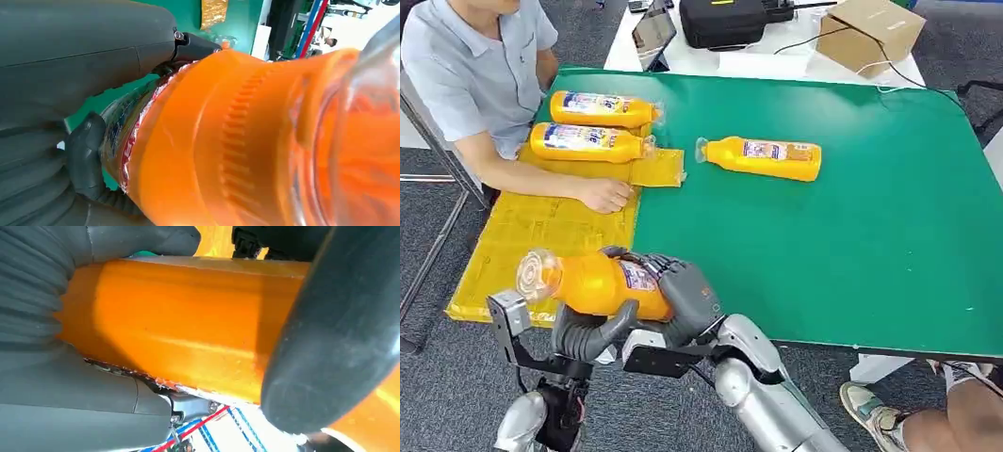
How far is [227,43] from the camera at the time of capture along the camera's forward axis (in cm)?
55.7

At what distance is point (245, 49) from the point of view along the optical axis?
800 mm
